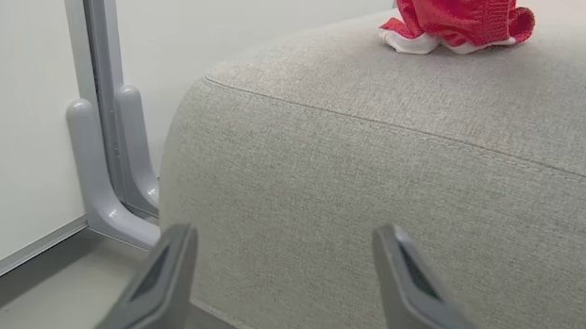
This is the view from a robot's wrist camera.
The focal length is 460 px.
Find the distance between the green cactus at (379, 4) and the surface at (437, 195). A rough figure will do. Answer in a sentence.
I can't spot any green cactus.
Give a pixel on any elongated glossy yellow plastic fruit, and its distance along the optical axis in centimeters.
I can't tell, because I don't see any elongated glossy yellow plastic fruit.
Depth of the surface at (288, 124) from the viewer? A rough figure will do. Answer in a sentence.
Looking through the camera, the surface at (288, 124) is about 35 centimetres away.
